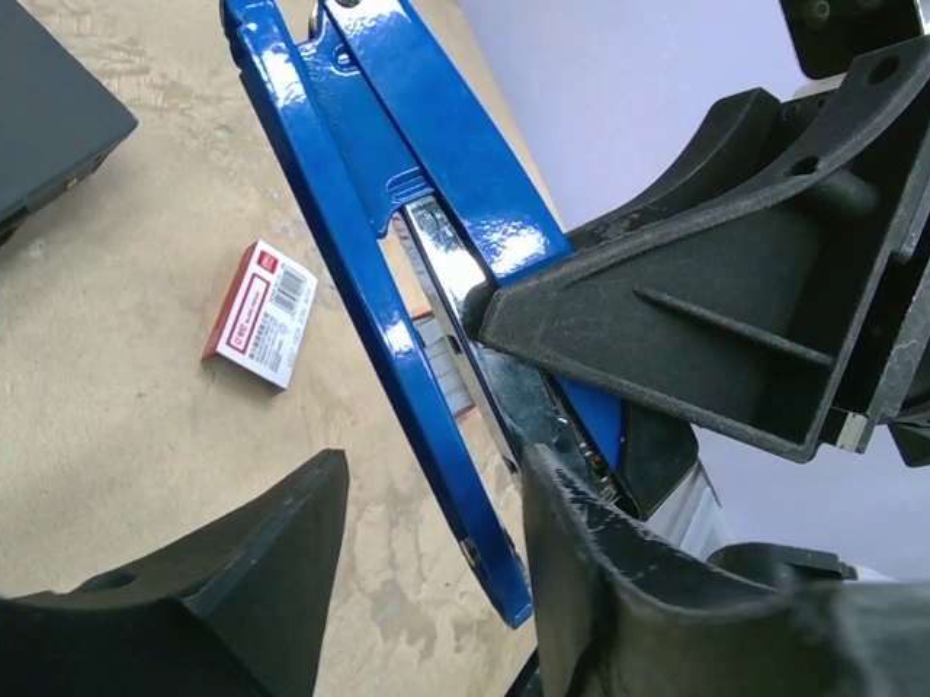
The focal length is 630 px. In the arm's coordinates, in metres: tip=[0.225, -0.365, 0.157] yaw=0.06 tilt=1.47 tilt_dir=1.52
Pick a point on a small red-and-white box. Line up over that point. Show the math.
Small red-and-white box: at (266, 305)
Where the gripper would land: (154, 571)
Offset right in the picture ~ 0.011 m
Offset up in the picture ~ 0.121 m
Picture right, in the arm's axes = (cos(yaw), sin(yaw)) = (cos(0.06), sin(0.06)) = (0.998, 0.060)
Picture up, in the arm's axes = (-sin(yaw), cos(yaw)) = (-0.060, 0.998)
Move = offset right * picture right + offset up * picture up = 0.011 * (0.998, 0.060) + 0.121 * (-0.060, 0.998) = (0.004, 0.121) m
Goal = tip + move = (0.225, -0.365) + (0.004, 0.121) = (0.229, -0.244) m
Distance to move = sqrt(0.004**2 + 0.121**2) = 0.121 m
Lined up before moving (within 0.02 m)? 0.121 >= 0.02, so no
